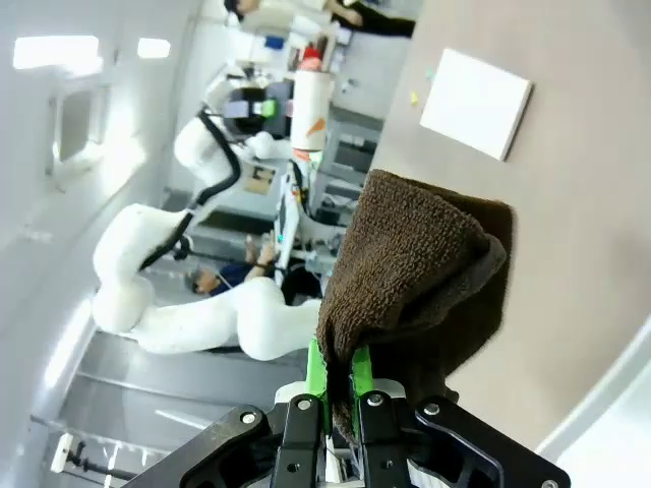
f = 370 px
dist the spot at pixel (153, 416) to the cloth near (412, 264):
332.1 cm
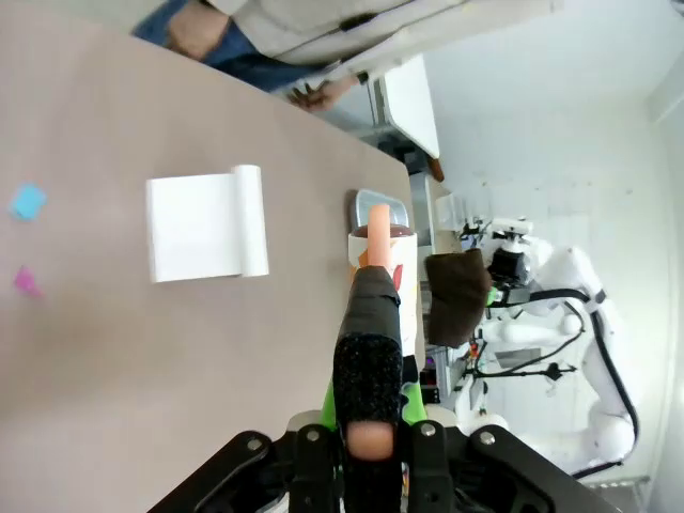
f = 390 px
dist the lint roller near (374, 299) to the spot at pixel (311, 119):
60.1 cm
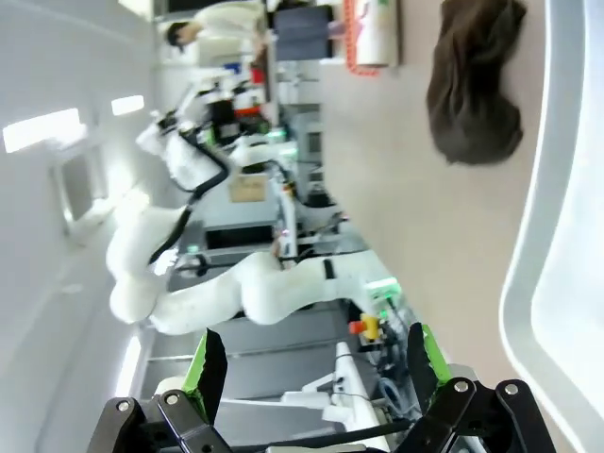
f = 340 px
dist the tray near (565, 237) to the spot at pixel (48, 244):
272.3 cm
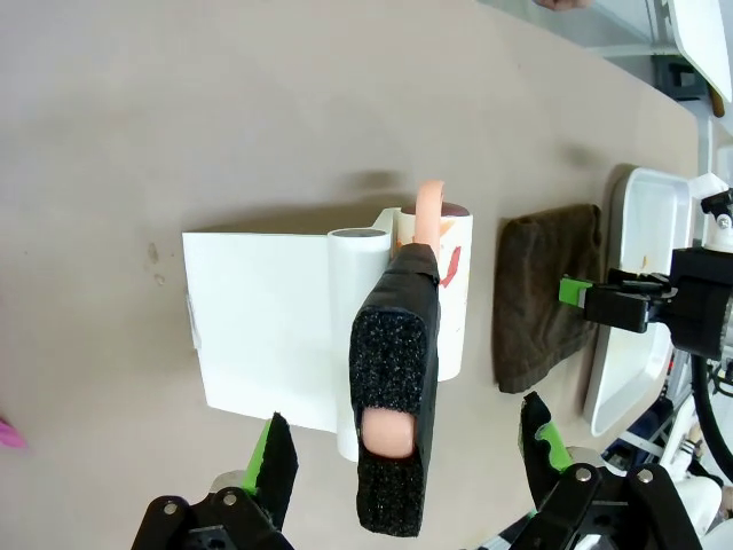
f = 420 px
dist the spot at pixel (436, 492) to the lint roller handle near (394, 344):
33.7 cm
